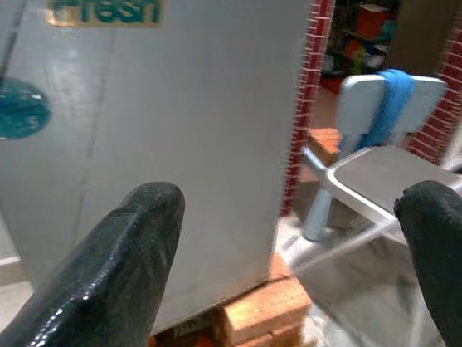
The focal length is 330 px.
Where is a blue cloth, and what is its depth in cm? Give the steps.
Position in the image: (399, 89)
Edge pixels: (377, 145), (399, 70)
Size in pixels = sqrt((399 - 377)^2 + (145 - 70)^2) = 78 px
Actual size: about 23.1 cm
Depth = focal length * actual size / size in pixels = 330 * 23.1 / 78 = 97.7 cm
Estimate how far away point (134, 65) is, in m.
0.396
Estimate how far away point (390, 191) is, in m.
0.869
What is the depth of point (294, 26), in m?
0.496
